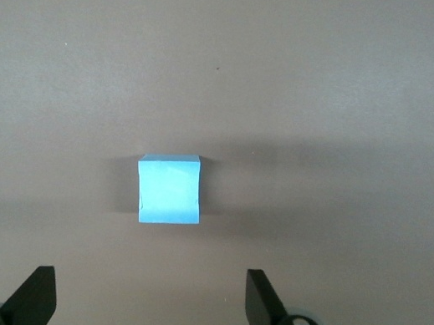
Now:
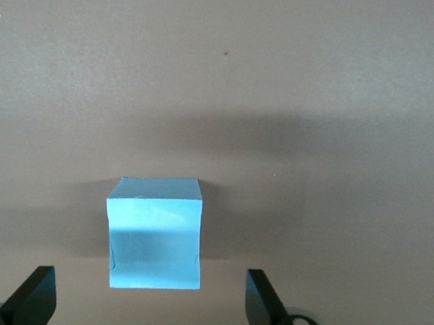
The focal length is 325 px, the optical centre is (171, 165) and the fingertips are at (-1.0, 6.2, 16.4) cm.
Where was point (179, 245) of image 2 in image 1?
[185, 192]
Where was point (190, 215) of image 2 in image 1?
[192, 172]
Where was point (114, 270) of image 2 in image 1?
[142, 210]
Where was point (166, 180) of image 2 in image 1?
[177, 155]
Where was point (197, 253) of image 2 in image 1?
[197, 199]
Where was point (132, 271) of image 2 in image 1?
[154, 212]
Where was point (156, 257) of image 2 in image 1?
[170, 201]
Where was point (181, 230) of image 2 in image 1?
[186, 182]
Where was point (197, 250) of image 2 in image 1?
[197, 196]
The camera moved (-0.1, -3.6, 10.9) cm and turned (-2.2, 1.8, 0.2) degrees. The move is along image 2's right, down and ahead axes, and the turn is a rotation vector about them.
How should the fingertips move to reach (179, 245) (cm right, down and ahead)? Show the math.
Same point in image 1: (185, 192)
Lens distortion: small
Corrected for the turn = (185, 192) rotated by (2.2, -1.8, -0.2) degrees = (175, 179)
Disparity in y = 179 - 245 = -66 px
Pixels from centre = 179 - 165 = 14 px
Depth = (focal length * move down - pixels from centre * move ahead) / disparity = (325 * (-3.6) - 14 * 10.9) / (-66) = (-1170 - 152.6) / (-66) = -1322.6 / (-66) = 20.0 cm
Right of the camera = (x - centre x) * depth / focal length = (179 - 171) * 20.0 / 325 = 0.5 cm
Down from the camera = (y - centre y) * depth / focal length = (245 - 165) * 20.0 / 325 = 4.9 cm
Offset = (right, down, depth) - fingertips = (0.5, 4.9, 20.0) - (-1.0, 6.2, 16.4) = (1.5, -1.3, 3.6) cm
Is that point where the fingertips would close? no
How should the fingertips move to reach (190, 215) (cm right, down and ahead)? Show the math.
Same point in image 1: (192, 172)
Lens distortion: small
Corrected for the turn = (192, 172) rotated by (2.2, -1.8, -0.2) degrees = (182, 159)
Disparity in y = 159 - 215 = -56 px
Pixels from centre = 159 - 165 = -6 px
Depth = (focal length * move down - pixels from centre * move ahead) / disparity = (325 * (-3.6) - (-6) * 10.9) / (-56) = (-1170 - (-65.4)) / (-56) = -1104.6 / (-56) = 19.7 cm
Right of the camera = (x - centre x) * depth / focal length = (190 - 171) * 19.7 / 325 = 1.2 cm
Down from the camera = (y - centre y) * depth / focal length = (215 - 165) * 19.7 / 325 = 3.0 cm
Offset = (right, down, depth) - fingertips = (1.2, 3.0, 19.7) - (-1.0, 6.2, 16.4) = (2.2, -3.2, 3.3) cm
Is that point where the fingertips would close? no
